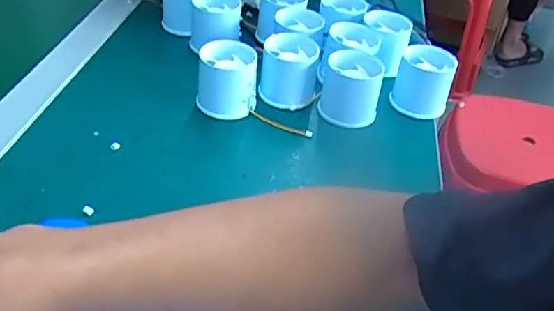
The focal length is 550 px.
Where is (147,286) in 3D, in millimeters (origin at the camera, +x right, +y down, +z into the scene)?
(-62, 62, 261)

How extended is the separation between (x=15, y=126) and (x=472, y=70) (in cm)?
182.8

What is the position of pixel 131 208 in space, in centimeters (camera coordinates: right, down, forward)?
(-10.6, 3.9, 40.1)

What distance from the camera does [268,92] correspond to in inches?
20.32

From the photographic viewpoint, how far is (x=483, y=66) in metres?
2.022

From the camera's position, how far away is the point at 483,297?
0.828 ft

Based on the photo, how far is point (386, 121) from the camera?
0.524 metres

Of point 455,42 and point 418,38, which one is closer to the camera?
point 418,38

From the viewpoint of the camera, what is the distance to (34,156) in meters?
0.439

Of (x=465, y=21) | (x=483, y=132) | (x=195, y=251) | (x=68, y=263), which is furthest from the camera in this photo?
(x=465, y=21)

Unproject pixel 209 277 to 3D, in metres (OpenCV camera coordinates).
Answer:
(-0.033, 0.061, 0.273)

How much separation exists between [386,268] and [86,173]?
24.8 cm

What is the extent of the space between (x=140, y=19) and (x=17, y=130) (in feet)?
0.748

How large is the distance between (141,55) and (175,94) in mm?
88

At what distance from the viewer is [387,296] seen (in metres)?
0.311

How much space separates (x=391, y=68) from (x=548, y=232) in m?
0.348

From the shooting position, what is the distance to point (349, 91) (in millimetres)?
481

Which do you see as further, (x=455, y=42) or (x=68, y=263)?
(x=455, y=42)

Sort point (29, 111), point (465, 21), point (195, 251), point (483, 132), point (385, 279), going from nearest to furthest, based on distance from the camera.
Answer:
point (195, 251) → point (385, 279) → point (29, 111) → point (483, 132) → point (465, 21)

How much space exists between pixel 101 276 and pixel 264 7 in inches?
16.66

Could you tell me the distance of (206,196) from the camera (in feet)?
1.391

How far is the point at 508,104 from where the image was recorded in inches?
39.30
